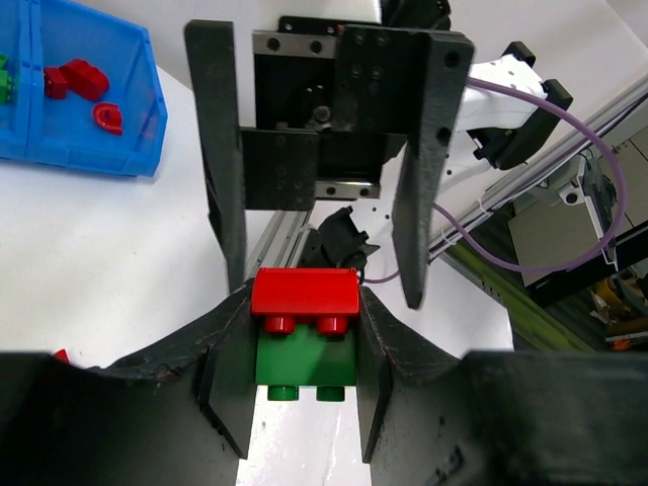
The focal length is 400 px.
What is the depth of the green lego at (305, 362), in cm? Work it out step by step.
Physical size ≈ 3.0 cm
Edge pixels: (256, 362), (354, 362)
Apparent size = 354 - 256 = 98 px
Distance from the camera = focal length * physical size / apparent size = 400 * 3.0 / 98 = 12.2 cm
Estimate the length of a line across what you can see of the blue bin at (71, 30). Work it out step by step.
Physical size ≈ 15.6 cm
Edge pixels: (33, 85), (160, 89)
Apparent size = sqrt((160 - 33)^2 + (89 - 85)^2) = 127 px
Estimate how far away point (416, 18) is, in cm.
24.8
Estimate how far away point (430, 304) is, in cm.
85.9
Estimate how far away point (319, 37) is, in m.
0.187
